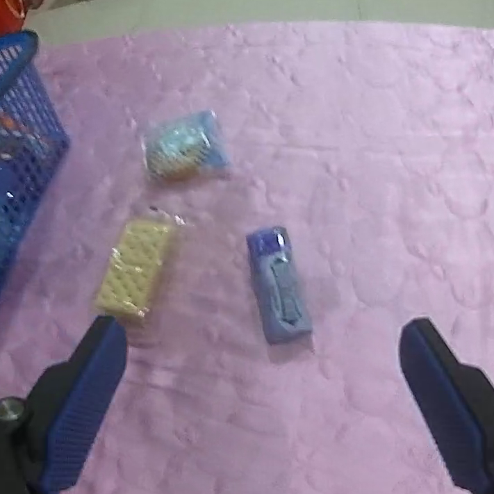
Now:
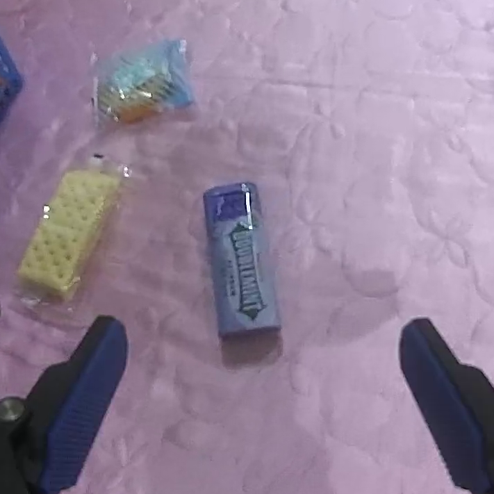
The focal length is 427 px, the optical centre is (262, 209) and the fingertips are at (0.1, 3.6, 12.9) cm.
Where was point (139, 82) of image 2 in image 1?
[183, 148]
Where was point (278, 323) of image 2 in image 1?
[311, 328]
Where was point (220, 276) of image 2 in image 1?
[266, 297]
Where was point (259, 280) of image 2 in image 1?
[295, 298]
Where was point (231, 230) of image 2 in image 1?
[271, 263]
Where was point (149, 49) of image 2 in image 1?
[186, 119]
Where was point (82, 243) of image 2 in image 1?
[151, 278]
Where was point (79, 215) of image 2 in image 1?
[145, 256]
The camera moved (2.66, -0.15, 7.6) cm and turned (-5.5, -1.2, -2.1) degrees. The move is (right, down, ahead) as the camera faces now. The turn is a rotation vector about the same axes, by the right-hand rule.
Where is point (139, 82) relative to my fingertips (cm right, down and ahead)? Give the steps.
Match in image 1: (183, 148)
Lens distortion: too large to triangulate
Depth by eye: about 27.2 cm
Right of the camera: about -8.4 cm
Down from the camera: about -8.6 cm
From the fingertips = (right, down, depth) - fingertips = (-8.4, -8.6, 27.2) - (0.1, 3.6, 12.9) = (-8.5, -12.2, 14.3) cm
Would closing now pinch that exact spot? no
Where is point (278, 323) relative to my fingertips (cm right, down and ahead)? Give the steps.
Match in image 1: (311, 328)
Lens distortion: small
With the camera's turn undone = (311, 328) rotated by (5.5, 1.2, 2.1) degrees = (315, 287)
Shift in x = 315 - 278 = 37 px
Pixels from centre = 315 - 262 = 53 px
Depth = (focal length * move right - pixels from centre * move ahead) / shift = (427 * 2.66 - 53 * 7.6) / 37 = (1135.82 - 402.8) / 37 = 733.02 / 37 = 19.8 cm
Right of the camera: about 0.8 cm
Down from the camera: about 5.5 cm
From the fingertips = (right, down, depth) - fingertips = (0.8, 5.5, 19.8) - (0.1, 3.6, 12.9) = (0.7, 1.9, 6.9) cm
Would closing now pinch that exact spot? no
